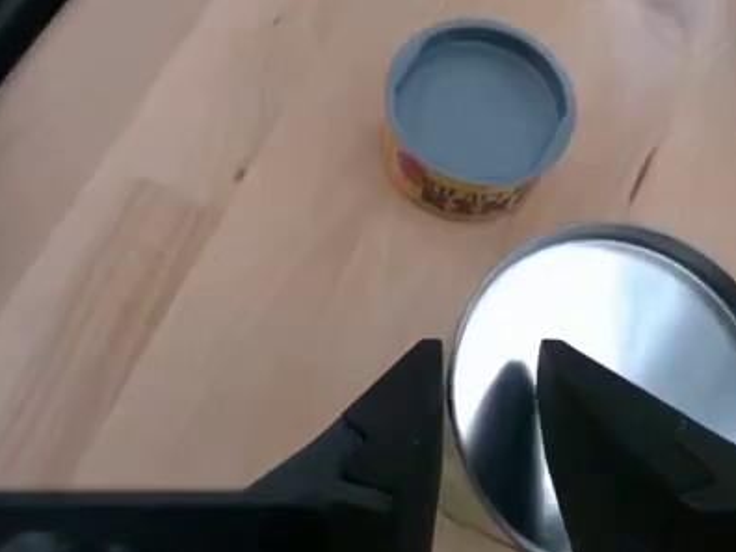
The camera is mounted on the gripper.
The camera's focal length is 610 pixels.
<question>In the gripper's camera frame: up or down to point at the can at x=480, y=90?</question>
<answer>Up.</answer>
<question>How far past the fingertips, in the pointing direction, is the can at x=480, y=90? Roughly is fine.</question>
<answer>Still 12 centimeters.</answer>
